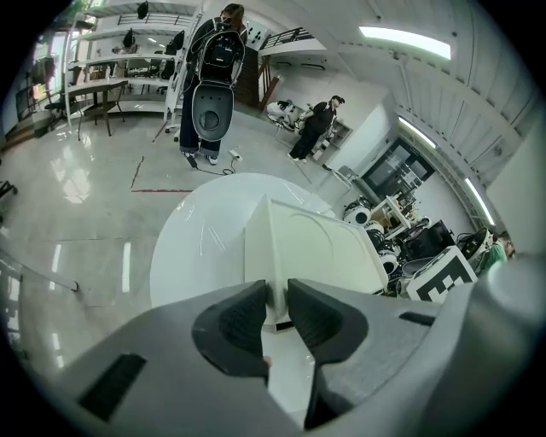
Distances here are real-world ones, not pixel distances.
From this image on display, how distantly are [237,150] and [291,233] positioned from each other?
1.976 metres

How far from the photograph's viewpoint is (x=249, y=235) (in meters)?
0.193

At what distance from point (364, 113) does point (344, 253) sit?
3926 millimetres

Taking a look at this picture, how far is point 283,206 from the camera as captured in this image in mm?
177

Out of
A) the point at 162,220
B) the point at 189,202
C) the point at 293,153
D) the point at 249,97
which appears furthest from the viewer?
the point at 249,97

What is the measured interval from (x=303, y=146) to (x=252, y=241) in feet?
9.201

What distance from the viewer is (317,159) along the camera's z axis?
3245 mm

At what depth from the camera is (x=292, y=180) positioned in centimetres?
200.5

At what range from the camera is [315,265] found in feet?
0.475

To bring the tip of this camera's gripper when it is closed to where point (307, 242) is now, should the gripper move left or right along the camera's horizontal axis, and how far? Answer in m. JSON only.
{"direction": "right", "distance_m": 0.035}

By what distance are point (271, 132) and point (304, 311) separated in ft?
11.739

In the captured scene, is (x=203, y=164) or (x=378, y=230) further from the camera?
(x=378, y=230)

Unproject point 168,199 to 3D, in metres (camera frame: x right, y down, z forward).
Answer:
(-0.844, -0.140, 0.858)

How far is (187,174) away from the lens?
3.542 ft

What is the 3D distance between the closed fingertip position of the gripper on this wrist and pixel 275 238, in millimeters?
40

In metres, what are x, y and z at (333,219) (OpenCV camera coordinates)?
(0.107, 0.005, 0.221)

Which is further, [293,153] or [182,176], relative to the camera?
[293,153]

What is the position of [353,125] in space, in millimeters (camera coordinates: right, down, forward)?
(2003, -2297, 2548)

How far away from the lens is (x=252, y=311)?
0.090 m

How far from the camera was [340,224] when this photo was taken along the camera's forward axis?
0.765ft

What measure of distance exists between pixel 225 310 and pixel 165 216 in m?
1.058

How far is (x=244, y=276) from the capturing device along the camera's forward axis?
0.584 ft

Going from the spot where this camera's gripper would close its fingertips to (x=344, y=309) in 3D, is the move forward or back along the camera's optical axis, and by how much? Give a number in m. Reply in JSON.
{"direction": "back", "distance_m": 0.054}

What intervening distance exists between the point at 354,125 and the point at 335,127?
0.494 metres

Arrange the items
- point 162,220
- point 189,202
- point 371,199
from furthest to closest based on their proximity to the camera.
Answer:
point 371,199
point 162,220
point 189,202

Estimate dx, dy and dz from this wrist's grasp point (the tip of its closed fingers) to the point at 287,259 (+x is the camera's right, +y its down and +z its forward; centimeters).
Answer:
(0.6, -0.9, 2.1)

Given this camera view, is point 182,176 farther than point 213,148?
No
